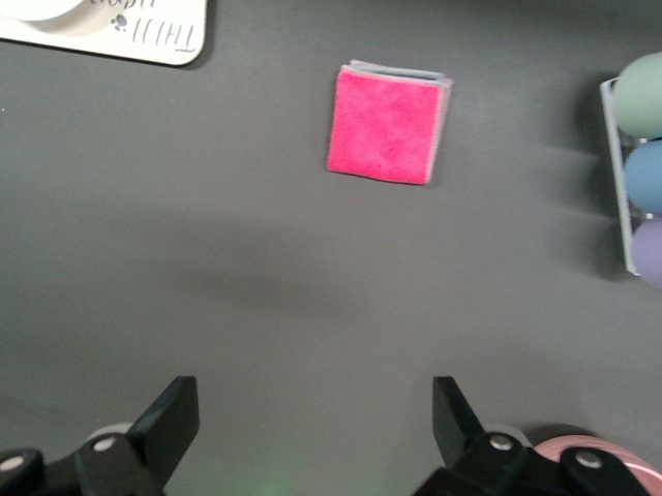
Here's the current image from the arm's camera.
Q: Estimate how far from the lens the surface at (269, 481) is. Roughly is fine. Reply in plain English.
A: Relative to the camera, the surface at (269, 481) sits at a depth of 60 cm.
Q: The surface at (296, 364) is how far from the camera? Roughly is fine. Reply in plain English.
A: The distance from the camera to the surface at (296, 364) is 55 cm.
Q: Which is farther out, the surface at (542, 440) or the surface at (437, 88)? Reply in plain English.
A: Out of the surface at (542, 440) and the surface at (437, 88), the one further from the camera is the surface at (542, 440).
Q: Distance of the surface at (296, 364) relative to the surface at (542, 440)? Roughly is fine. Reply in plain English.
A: The 3D distance between the surface at (542, 440) and the surface at (296, 364) comes to 35 cm.
